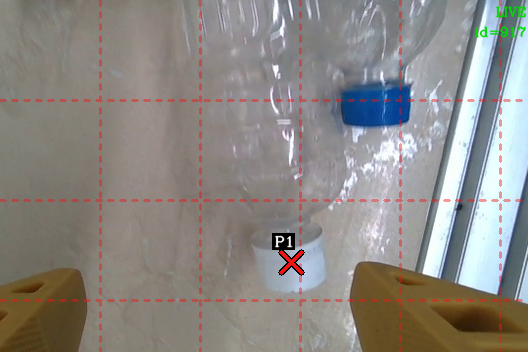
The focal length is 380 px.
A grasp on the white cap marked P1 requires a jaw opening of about 2.9 cm.
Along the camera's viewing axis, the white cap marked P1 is 16.1 cm out.
